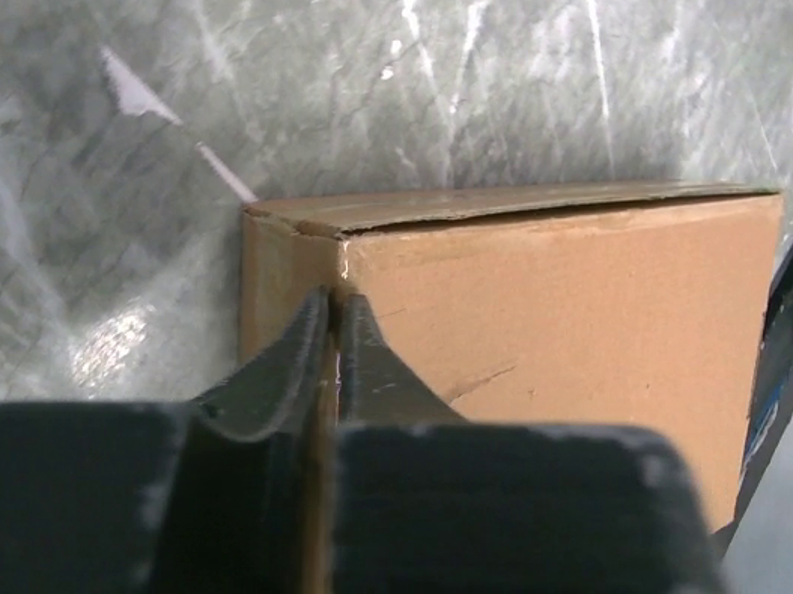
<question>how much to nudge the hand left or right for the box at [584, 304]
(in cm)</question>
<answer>8.2 to the right</answer>
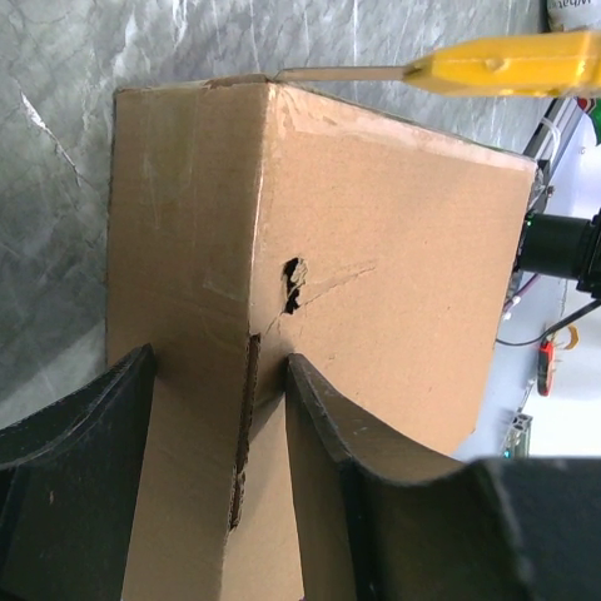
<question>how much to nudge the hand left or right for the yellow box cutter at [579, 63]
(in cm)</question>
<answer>5.9 to the right</answer>
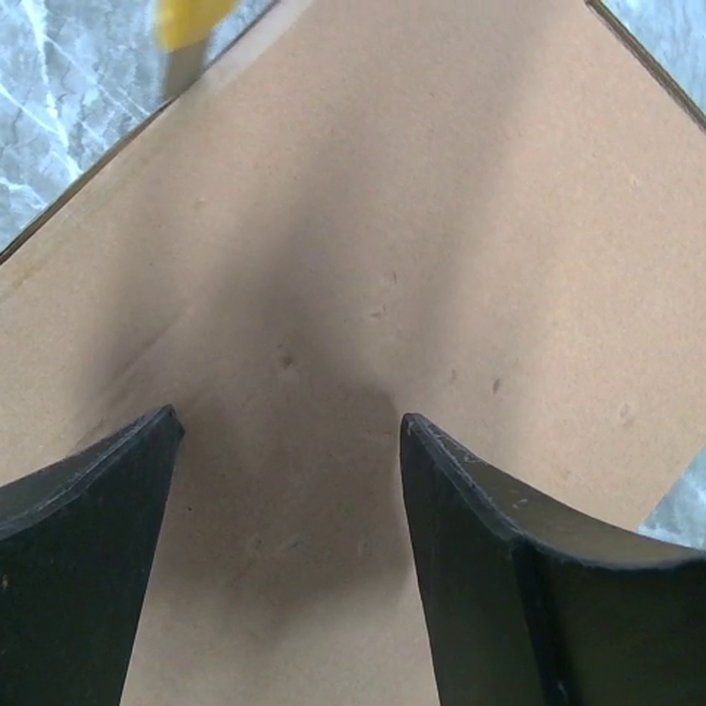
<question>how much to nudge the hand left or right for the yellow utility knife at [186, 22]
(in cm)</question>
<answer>1.9 to the left</answer>
